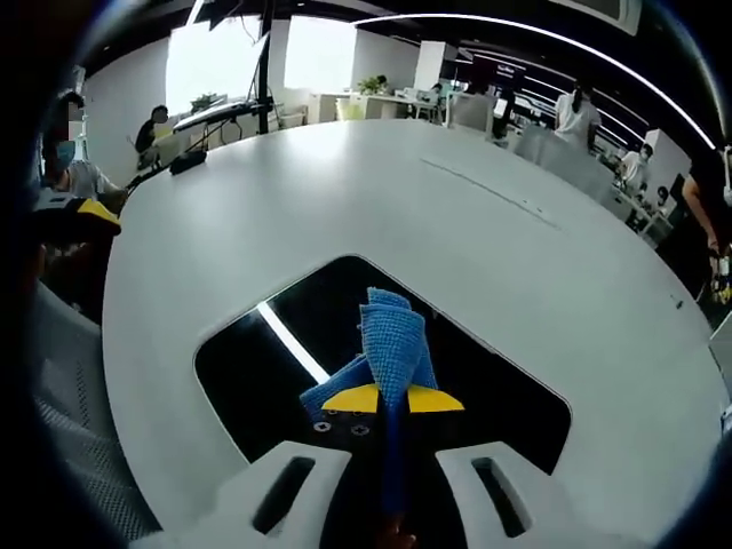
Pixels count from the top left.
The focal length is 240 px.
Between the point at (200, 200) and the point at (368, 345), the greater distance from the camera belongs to the point at (200, 200).
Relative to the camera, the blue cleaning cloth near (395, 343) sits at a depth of 10.8 cm.
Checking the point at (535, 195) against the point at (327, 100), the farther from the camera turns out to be the point at (327, 100).
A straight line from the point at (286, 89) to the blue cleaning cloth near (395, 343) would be 527.4 cm long.
